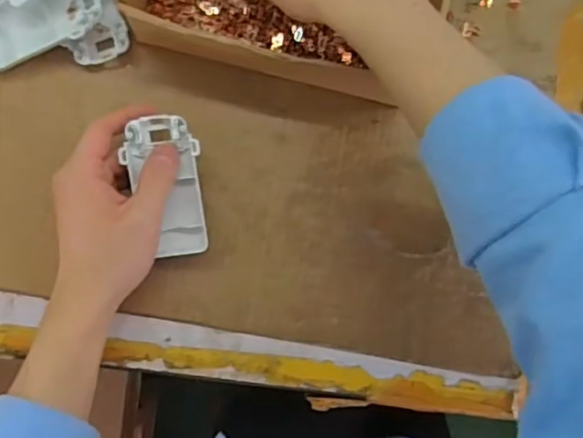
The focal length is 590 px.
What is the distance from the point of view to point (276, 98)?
435 mm

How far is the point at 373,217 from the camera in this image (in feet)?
1.471

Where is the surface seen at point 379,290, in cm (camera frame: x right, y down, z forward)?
(6.6, 5.4, 44.2)

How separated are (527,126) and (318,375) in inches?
9.74

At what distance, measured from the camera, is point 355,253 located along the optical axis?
1.447 feet

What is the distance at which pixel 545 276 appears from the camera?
0.270 m

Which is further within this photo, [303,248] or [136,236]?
[303,248]

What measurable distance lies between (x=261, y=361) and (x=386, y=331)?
95 millimetres

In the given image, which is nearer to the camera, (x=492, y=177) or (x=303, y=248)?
(x=492, y=177)

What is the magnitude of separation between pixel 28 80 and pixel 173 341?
0.219 metres

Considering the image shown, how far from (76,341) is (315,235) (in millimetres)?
177

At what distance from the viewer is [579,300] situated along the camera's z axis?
0.258 metres

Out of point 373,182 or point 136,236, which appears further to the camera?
point 373,182

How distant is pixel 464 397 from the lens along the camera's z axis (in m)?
0.439

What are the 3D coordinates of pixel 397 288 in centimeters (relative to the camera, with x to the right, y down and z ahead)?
(8.0, 5.2, 44.2)

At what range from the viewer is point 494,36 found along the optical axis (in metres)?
0.449

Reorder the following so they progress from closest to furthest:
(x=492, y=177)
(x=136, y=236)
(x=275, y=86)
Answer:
(x=492, y=177) → (x=136, y=236) → (x=275, y=86)

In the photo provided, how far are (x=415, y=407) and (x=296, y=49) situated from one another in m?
0.275

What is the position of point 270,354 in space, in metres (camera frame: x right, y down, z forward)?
(-0.015, 0.101, 0.440)

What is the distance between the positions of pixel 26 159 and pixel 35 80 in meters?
0.058

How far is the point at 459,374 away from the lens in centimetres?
44.3

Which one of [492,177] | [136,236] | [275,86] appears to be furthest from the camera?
[275,86]

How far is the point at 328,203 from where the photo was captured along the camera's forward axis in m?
0.437
